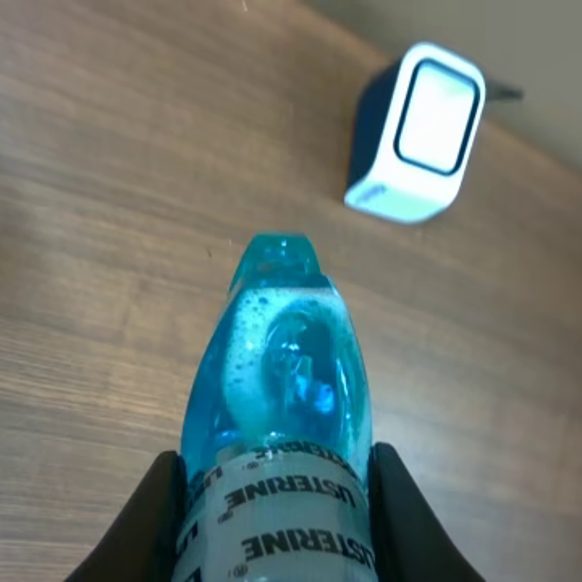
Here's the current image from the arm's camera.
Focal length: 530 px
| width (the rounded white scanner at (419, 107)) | 10.0 centimeters. |
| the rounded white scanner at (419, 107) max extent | 14.3 centimeters. |
